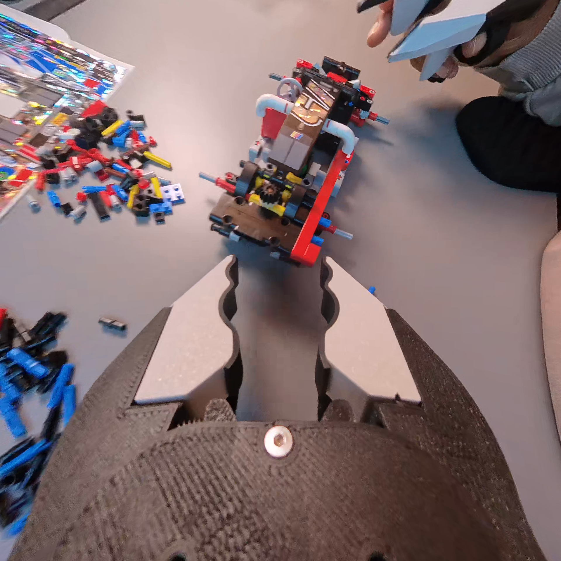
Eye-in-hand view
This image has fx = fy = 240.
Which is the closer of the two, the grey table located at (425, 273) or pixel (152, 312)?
Should be pixel (152, 312).
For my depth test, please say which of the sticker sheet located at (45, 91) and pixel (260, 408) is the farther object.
The sticker sheet located at (45, 91) is deeper.
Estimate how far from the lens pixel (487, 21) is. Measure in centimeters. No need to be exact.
17 centimeters.
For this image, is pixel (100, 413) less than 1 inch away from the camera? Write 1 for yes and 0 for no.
0
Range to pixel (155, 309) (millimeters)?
Somewhere near 168 millimeters.
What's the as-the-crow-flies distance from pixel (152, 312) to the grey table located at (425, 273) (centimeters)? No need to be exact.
It's about 23 centimeters.
